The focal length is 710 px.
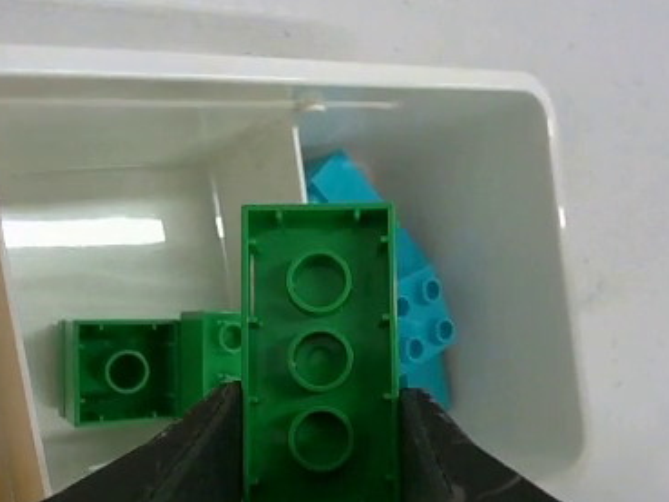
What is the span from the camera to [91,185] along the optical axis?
248 mm

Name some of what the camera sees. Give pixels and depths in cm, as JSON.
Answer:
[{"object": "green lego", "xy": [319, 366], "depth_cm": 14.3}]

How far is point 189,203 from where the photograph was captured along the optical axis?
0.877 feet

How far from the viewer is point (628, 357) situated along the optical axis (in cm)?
40.5

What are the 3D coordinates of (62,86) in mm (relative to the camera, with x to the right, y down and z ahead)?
(-61, -37, 167)

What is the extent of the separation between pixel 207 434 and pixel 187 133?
126 mm

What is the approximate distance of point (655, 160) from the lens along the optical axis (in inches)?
17.16

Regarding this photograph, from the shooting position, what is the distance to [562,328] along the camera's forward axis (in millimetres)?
245

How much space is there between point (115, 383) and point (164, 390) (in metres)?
0.015

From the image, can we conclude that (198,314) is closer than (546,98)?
Yes

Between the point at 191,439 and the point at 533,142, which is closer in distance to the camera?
the point at 191,439

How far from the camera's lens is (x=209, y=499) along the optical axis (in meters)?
0.107

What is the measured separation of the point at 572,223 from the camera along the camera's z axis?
0.388 meters

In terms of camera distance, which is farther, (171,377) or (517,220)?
(517,220)

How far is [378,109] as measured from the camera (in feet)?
0.747

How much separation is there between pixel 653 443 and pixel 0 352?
0.370m

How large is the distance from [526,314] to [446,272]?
4.2 centimetres

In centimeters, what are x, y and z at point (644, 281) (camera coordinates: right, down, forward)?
(18.7, 1.9, 42.0)
